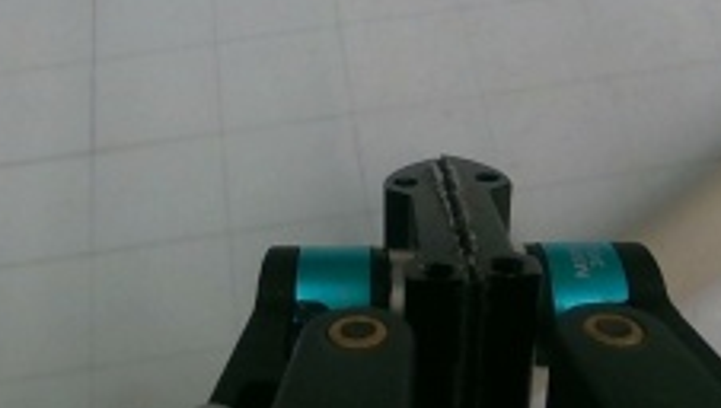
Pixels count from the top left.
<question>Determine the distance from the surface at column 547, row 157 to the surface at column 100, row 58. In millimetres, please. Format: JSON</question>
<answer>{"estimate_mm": 86}</answer>
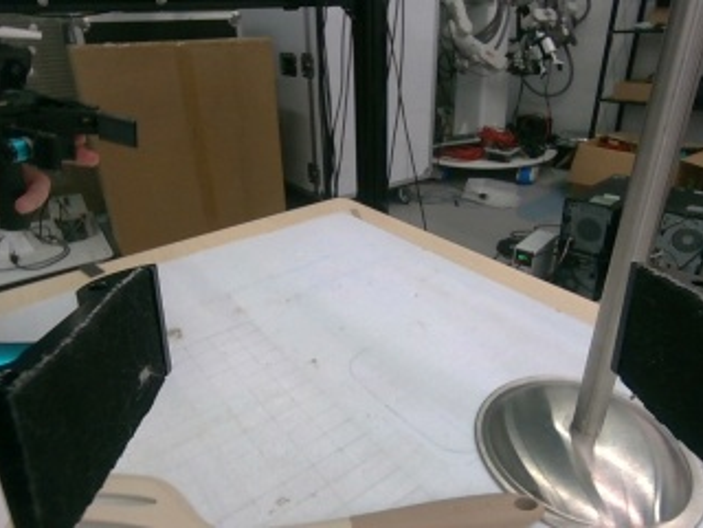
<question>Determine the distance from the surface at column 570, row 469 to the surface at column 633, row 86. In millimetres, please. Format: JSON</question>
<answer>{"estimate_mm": 3137}</answer>
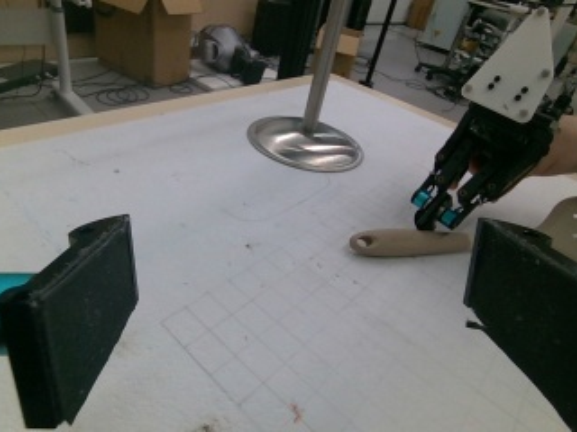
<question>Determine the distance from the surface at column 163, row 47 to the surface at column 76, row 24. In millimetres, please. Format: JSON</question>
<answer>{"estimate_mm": 597}</answer>
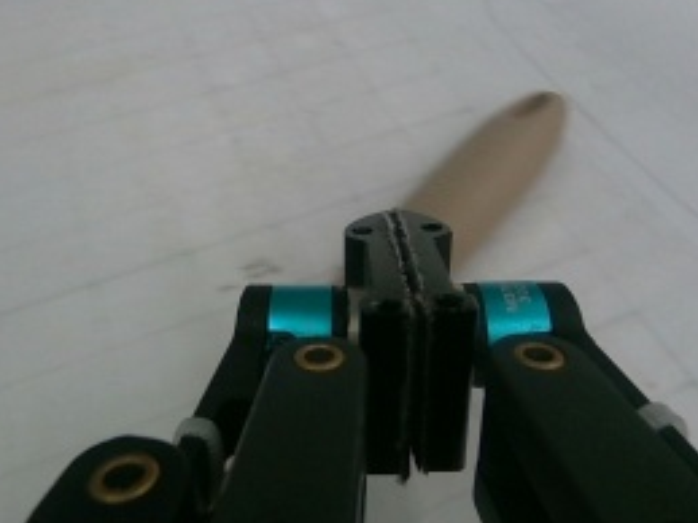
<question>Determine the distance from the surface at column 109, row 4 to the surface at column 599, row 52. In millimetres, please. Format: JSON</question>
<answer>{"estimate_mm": 177}</answer>
